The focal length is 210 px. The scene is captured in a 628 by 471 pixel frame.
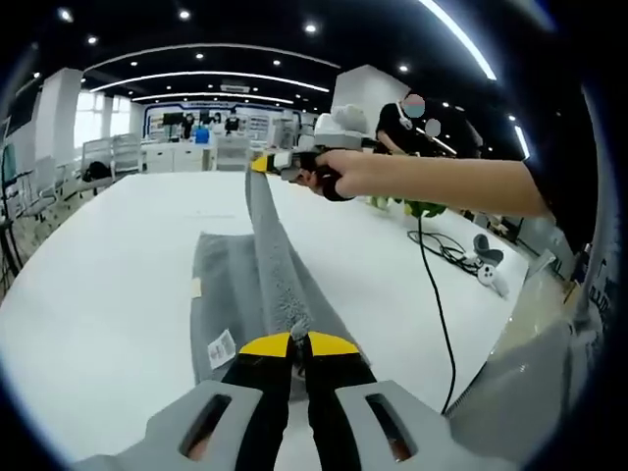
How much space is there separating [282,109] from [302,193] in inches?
242.93

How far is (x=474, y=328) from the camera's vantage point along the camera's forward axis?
295 millimetres

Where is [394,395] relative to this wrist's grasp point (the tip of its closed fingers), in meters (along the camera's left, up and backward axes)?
(-0.030, 0.000, 0.075)

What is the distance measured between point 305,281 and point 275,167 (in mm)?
194

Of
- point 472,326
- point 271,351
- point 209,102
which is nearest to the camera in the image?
point 271,351

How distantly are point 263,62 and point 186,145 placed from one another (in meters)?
3.072

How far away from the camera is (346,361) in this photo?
0.076 m

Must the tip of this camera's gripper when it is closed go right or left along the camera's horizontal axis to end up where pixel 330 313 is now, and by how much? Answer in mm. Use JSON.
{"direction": "right", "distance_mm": 34}

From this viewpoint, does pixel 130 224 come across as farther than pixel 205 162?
No

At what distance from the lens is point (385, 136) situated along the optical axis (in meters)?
1.393

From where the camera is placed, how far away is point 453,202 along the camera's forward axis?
197 millimetres

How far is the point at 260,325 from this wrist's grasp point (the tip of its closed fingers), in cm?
14.9

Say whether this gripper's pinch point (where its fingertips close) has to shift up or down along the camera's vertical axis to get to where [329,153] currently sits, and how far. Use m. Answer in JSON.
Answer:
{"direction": "up", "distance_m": 0.167}

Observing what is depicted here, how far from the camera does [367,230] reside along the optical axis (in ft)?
2.079

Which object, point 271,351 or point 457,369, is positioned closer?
point 271,351

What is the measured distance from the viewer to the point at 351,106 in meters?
0.259

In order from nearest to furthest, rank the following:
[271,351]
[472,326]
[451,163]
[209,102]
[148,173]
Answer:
[271,351], [451,163], [472,326], [148,173], [209,102]

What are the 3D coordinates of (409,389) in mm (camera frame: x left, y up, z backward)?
(-126, -188, -188)

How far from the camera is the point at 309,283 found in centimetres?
34.7

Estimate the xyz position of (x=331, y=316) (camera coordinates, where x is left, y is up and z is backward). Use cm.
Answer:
(-3.2, -11.2, -28.8)

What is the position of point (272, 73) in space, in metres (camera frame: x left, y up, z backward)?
(0.904, 4.084, -3.867)

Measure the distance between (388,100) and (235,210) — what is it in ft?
11.931

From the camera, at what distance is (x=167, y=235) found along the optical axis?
380 millimetres

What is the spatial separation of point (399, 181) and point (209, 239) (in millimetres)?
370

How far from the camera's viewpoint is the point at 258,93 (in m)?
5.257

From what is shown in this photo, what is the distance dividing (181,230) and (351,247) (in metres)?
0.410
